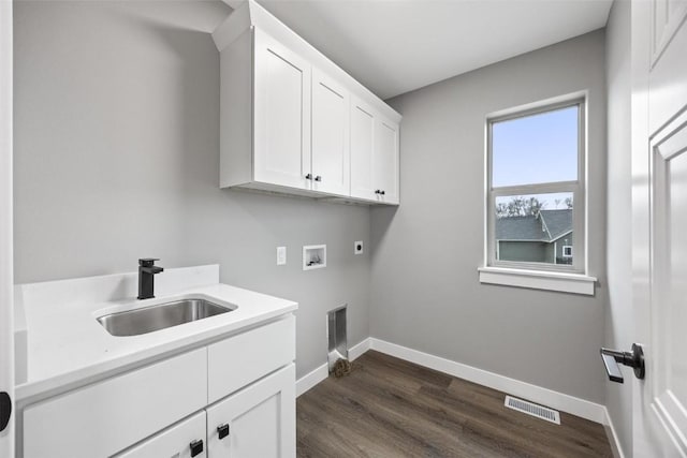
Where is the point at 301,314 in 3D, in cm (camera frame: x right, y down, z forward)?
(-33, 67, 213)

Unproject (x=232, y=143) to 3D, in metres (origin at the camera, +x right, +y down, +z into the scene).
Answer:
(-0.63, -0.49, 1.55)

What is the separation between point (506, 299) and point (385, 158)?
1548 millimetres

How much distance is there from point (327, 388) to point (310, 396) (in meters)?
0.16

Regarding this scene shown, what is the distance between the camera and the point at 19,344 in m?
0.55

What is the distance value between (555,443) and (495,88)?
8.19 ft

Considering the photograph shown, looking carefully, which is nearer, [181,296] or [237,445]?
[237,445]

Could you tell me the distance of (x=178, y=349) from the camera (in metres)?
0.86

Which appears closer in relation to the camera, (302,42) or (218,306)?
(218,306)

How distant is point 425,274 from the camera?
2.55 meters

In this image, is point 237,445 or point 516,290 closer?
point 237,445

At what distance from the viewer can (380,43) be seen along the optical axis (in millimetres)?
2002

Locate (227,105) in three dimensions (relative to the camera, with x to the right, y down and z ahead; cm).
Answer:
(-67, -71, 158)

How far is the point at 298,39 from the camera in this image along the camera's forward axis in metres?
1.58

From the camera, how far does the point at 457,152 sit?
7.83ft

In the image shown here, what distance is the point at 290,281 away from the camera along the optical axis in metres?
2.04

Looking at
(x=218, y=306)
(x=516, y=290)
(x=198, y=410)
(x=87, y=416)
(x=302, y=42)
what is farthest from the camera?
(x=516, y=290)

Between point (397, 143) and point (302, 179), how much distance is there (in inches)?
54.6

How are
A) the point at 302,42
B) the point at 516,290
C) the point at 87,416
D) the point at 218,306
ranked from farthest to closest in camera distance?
the point at 516,290 → the point at 302,42 → the point at 218,306 → the point at 87,416

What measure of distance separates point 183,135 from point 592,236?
8.65 feet

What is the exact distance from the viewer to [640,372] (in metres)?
0.62

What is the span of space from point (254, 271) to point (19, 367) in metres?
1.25

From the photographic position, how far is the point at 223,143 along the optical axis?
5.27ft
